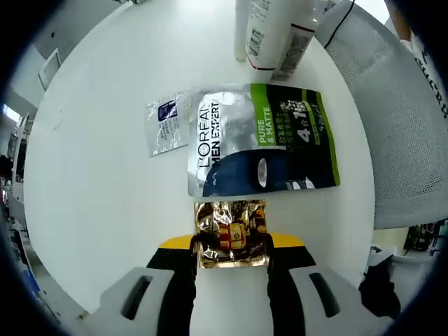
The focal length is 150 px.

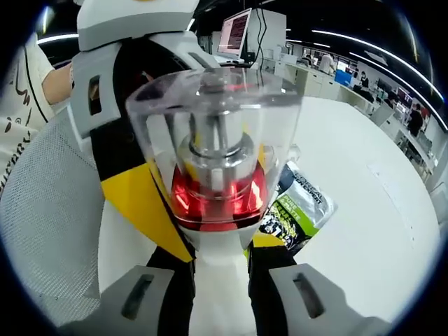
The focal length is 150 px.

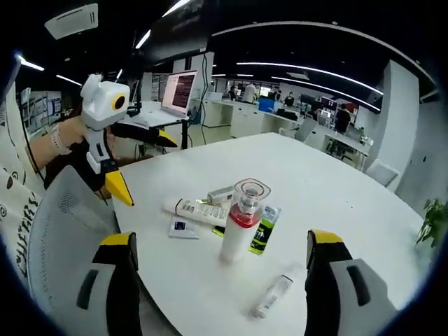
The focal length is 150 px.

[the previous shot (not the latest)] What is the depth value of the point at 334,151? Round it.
27 cm
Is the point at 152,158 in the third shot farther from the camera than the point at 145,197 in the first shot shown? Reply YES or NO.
YES
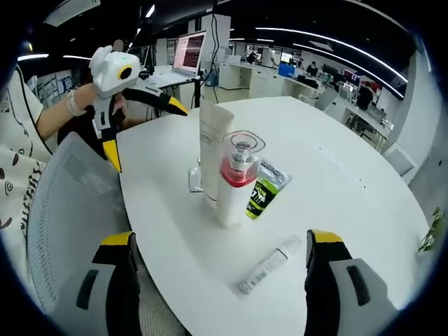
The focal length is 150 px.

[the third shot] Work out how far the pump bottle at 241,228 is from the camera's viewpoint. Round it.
18 cm
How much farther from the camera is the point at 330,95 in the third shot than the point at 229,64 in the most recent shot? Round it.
124 cm
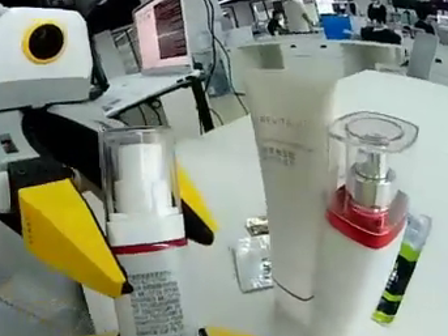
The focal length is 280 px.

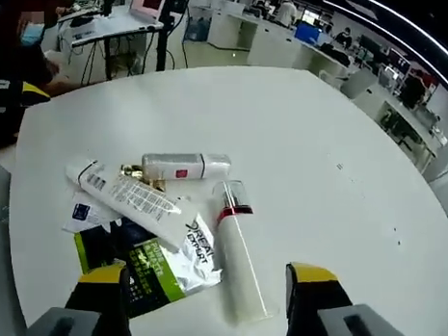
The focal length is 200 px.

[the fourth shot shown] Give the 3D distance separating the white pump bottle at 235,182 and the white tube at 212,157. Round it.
5 cm
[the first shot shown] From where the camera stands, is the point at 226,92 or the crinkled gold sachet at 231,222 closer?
the crinkled gold sachet at 231,222
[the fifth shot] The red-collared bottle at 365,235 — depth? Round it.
11 cm
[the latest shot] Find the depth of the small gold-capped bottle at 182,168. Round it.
27 cm
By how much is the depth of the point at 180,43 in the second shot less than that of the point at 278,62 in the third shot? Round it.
366 cm
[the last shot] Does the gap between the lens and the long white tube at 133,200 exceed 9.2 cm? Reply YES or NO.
YES
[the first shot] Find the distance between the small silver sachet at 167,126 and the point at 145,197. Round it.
7 cm
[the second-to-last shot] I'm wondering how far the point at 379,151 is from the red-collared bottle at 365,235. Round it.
4 cm
